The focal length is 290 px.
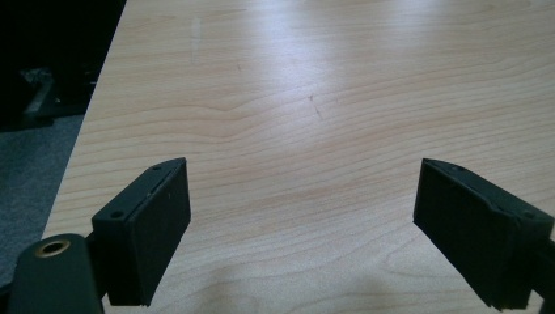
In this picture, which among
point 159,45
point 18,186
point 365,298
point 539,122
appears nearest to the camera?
point 365,298

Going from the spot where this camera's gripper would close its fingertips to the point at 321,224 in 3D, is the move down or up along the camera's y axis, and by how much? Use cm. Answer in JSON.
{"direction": "down", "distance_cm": 2.4}

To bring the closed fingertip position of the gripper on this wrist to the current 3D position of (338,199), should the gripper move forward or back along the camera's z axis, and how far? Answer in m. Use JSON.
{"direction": "forward", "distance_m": 0.027}

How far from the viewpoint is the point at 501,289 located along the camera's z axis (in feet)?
0.216

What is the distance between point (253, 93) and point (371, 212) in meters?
0.113

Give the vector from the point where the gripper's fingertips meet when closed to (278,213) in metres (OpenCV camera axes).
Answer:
(-0.009, 0.020, 0.023)

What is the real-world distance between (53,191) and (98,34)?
0.668 metres

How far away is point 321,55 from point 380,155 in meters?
0.111

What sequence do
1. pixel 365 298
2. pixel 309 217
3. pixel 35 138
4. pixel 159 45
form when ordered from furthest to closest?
pixel 35 138
pixel 159 45
pixel 309 217
pixel 365 298

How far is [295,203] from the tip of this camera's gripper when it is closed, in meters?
0.030

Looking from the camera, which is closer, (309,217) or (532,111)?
(309,217)

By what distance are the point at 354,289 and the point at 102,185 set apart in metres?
0.133

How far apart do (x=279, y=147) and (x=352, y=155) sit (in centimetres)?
4.2

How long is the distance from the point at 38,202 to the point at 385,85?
3.638 feet

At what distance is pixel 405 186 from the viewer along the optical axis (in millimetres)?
145

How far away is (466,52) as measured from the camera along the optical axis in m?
0.231

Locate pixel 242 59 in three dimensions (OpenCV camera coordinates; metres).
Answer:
(-0.028, -0.079, 0.229)

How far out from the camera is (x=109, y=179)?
0.151 meters

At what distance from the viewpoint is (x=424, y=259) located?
0.121 metres

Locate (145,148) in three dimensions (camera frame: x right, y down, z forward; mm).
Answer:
(-77, -5, 165)

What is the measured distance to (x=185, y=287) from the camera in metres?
0.115

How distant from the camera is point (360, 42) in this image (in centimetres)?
24.4

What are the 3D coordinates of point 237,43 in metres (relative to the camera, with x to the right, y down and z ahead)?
(-0.035, -0.099, 0.247)

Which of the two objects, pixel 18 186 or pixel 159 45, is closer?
pixel 159 45

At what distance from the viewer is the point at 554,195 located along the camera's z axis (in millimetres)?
140

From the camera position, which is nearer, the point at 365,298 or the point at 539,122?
the point at 365,298

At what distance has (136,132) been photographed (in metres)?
0.174
